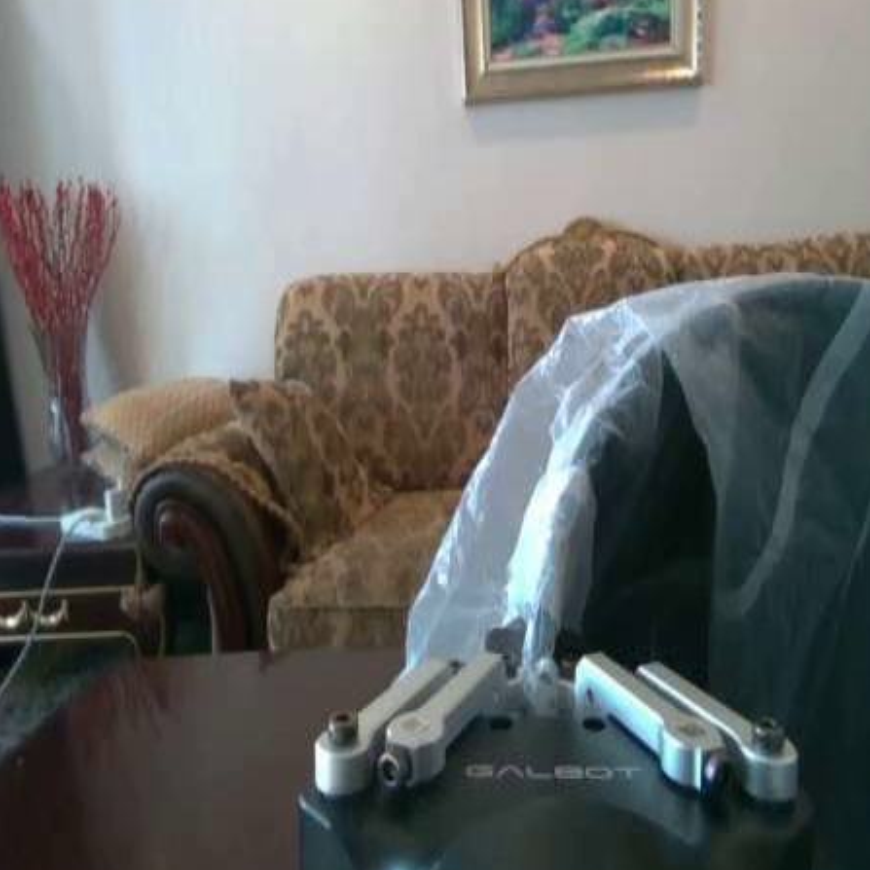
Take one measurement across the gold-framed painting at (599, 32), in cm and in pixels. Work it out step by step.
Real span ≈ 79.5 cm
Edges: (464, 32), (701, 32)
Span in the image = 701 - 464 = 237 px
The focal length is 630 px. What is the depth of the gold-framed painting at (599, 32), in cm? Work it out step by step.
Distance from the camera = focal length * real span / span in the image = 630 * 79.5 / 237 = 211.3 cm
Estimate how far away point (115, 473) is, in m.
1.89
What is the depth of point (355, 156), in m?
2.23
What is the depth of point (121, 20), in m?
2.21
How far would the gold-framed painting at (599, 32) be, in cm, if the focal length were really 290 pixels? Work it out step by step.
Distance from the camera = focal length * real span / span in the image = 290 * 79.5 / 237 = 97.3 cm
